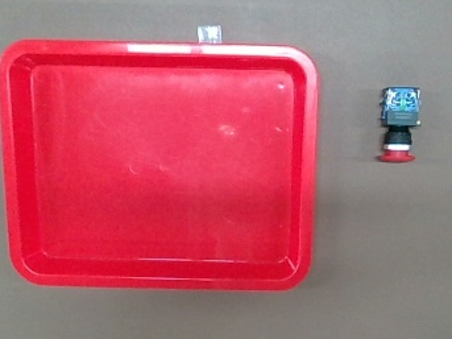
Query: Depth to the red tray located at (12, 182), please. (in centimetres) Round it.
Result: 54
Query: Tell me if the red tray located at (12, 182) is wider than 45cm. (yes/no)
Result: No.
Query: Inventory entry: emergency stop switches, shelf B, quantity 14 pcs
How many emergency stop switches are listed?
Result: The entry lists 14 pieces.
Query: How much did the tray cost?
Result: I can't tell the tray's price from a photo.
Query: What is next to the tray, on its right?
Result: A push button with a red cap and a dark body is to the right of the tray.
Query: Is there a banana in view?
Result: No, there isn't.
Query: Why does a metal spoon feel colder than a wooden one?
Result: Metal conducts heat away from your hand faster than wood does.
